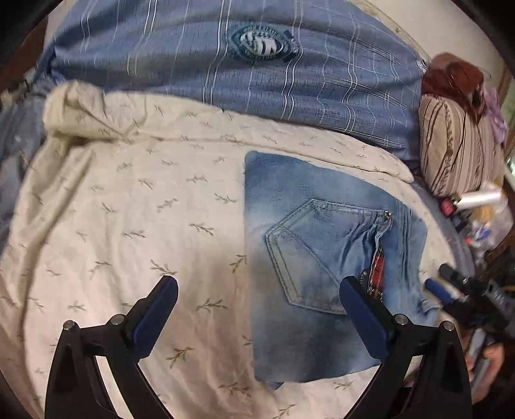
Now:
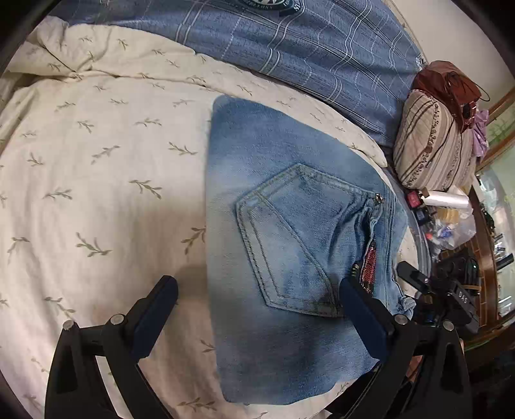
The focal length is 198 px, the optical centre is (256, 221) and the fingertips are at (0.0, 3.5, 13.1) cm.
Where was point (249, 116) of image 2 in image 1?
[271, 167]
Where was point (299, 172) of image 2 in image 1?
[313, 206]
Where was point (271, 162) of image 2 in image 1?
[290, 201]
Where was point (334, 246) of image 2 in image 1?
[345, 259]
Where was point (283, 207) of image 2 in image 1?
[302, 233]
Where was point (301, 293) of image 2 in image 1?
[316, 295]
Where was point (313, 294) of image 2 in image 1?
[327, 295]
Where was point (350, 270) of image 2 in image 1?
[359, 277]
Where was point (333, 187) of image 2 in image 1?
[343, 213]
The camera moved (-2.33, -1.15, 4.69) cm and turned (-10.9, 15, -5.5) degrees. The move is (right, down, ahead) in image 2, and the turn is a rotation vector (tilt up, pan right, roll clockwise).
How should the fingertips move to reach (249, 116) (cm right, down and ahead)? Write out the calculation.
Same point in image 1: (271, 167)
Lens distortion: too large to triangulate
Depth ≈ 14.5 cm
Right of the camera ≈ -0.6 cm
Down from the camera ≈ -8.5 cm
Offset = (right, down, depth) - fingertips = (-0.6, -8.5, 14.5) - (0.0, 3.5, 13.1) = (-0.6, -12.0, 1.4) cm
Is that point where the fingertips would close? no
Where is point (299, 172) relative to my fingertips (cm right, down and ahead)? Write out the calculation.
Same point in image 1: (313, 206)
Lens distortion: small
With the camera's turn undone = (313, 206) rotated by (10.9, -15, 5.5) degrees = (263, 171)
Disparity in x = 263 - 299 = -36 px
Pixels from centre = 263 - 256 = 7 px
Depth = (focal length * move right - pixels from centre * move ahead) / disparity = (198 * (-2.33) - 7 * 4.69) / (-36) = (-461.34 - 32.83) / (-36) = -494.17 / (-36) = 13.7 cm
Right of the camera ≈ 3.1 cm
Down from the camera ≈ -3.5 cm
Offset = (right, down, depth) - fingertips = (3.1, -3.5, 13.7) - (0.0, 3.5, 13.1) = (3.1, -7.0, 0.6) cm
Is that point where the fingertips would close? no
